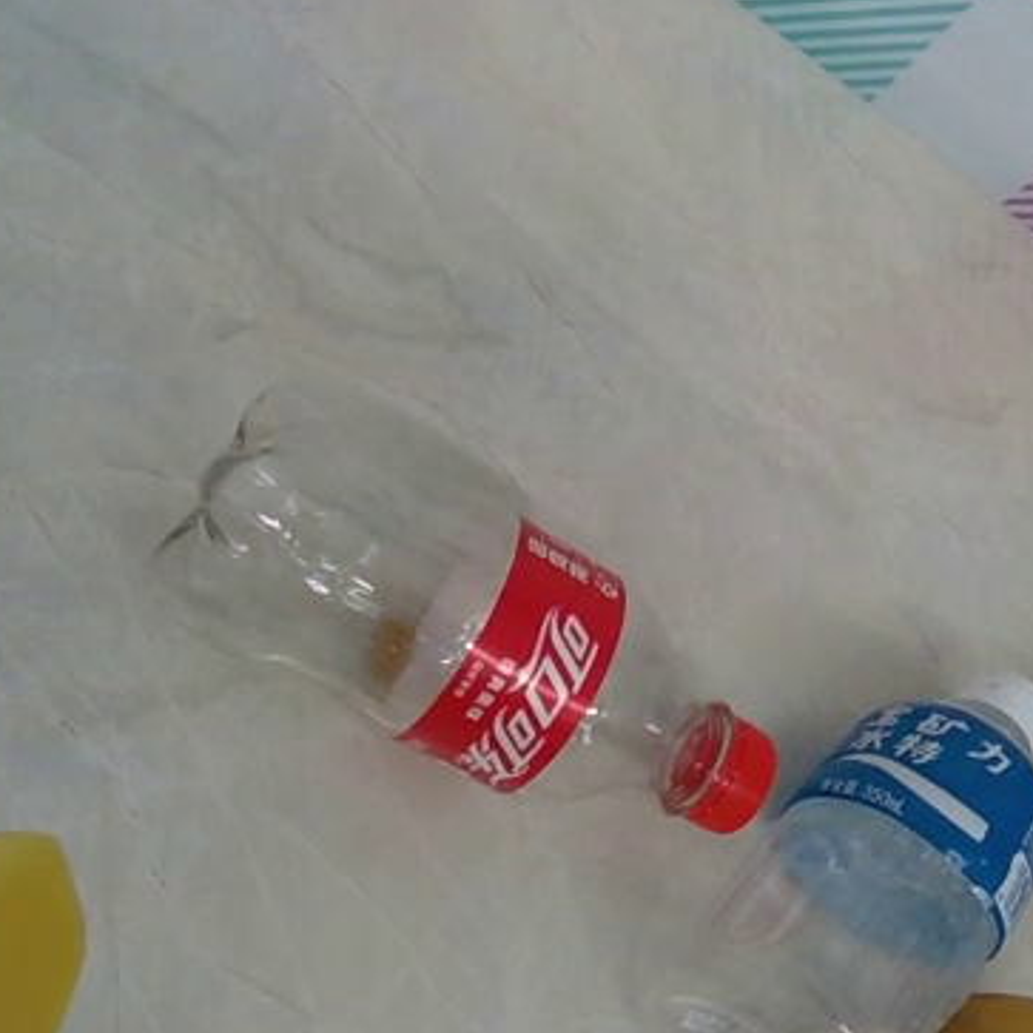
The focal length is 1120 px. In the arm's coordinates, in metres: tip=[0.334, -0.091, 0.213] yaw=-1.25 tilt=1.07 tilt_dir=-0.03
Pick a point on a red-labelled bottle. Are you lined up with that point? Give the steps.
Red-labelled bottle: at (479, 641)
Where the gripper would land, going straight down: (143, 1014)
Offset right in the image ≈ 0.044 m
Offset up in the image ≈ 0.073 m
Image right, in the arm's axes = (cos(yaw), sin(yaw)) = (cos(-1.25), sin(-1.25)) = (0.315, -0.949)
Image up, in the arm's axes = (-sin(yaw), cos(yaw)) = (0.949, 0.315)
Move = offset right × image right + offset up × image up = 0.044 × (0.315, -0.949) + 0.073 × (0.949, 0.315) = (0.083, -0.019) m
New position = tip + move = (0.334, -0.091) + (0.083, -0.019) = (0.417, -0.110) m
Length of the move = √(0.083² + (-0.019)²) = 0.085 m
Lined up (within 0.02 m)? 0.085 ≥ 0.02, so no
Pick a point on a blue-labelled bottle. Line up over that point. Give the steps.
Blue-labelled bottle: at (883, 880)
Where the gripper would land, going straight down: (143, 1014)
Offset right in the image ≈ 0.164 m
Offset up in the image ≈ 0.034 m
Image right, in the arm's axes = (cos(yaw), sin(yaw)) = (cos(-1.25), sin(-1.25)) = (0.315, -0.949)
Image up, in the arm's axes = (-sin(yaw), cos(yaw)) = (0.949, 0.315)
Move = offset right × image right + offset up × image up = 0.164 × (0.315, -0.949) + 0.034 × (0.949, 0.315) = (0.084, -0.145) m
New position = tip + move = (0.334, -0.091) + (0.084, -0.145) = (0.418, -0.236) m
Length of the move = √(0.084² + (-0.145)²) = 0.168 m
Lined up to begin with (within 0.02 m)? 0.168 ≥ 0.02, so no
